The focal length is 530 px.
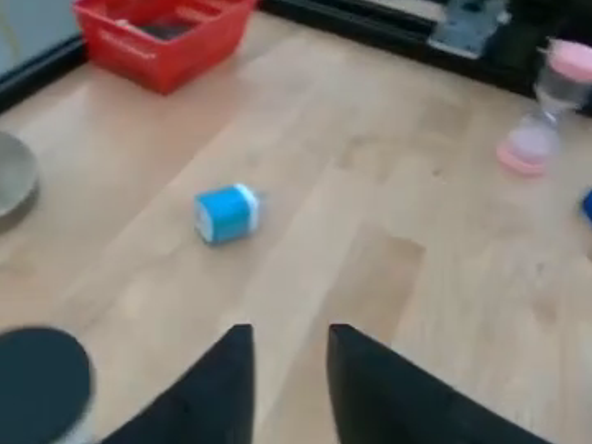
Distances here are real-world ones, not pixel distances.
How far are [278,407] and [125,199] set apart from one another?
184 mm

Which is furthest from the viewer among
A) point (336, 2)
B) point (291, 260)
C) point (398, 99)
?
point (336, 2)

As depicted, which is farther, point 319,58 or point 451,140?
point 319,58

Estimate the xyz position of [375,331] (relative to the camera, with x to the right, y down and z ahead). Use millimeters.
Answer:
(47, 66, 325)

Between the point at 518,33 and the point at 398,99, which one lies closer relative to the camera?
the point at 398,99

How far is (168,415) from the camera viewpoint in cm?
6.5

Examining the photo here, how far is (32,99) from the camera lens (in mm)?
435

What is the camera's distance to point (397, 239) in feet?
1.27

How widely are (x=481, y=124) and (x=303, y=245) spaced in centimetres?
25.3

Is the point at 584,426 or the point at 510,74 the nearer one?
the point at 584,426

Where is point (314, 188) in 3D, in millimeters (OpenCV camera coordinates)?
(13, -25, 414)

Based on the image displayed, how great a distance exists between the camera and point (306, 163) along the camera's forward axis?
43.5 cm

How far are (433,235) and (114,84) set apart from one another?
30.5cm

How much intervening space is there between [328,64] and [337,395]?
505 mm

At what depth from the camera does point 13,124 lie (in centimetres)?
40.8

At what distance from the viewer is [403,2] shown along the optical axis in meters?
0.68

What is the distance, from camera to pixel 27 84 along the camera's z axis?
1.430ft

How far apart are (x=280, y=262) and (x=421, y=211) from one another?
128 mm

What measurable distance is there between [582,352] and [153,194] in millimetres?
299

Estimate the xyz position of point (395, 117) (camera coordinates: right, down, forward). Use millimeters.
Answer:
(89, -95, 507)

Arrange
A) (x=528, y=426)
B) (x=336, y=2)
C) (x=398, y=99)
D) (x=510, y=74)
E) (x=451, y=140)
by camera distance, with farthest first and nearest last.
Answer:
(x=336, y=2) > (x=510, y=74) > (x=398, y=99) > (x=451, y=140) > (x=528, y=426)

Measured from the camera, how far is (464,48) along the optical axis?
0.59m

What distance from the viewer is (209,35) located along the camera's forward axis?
48.2cm
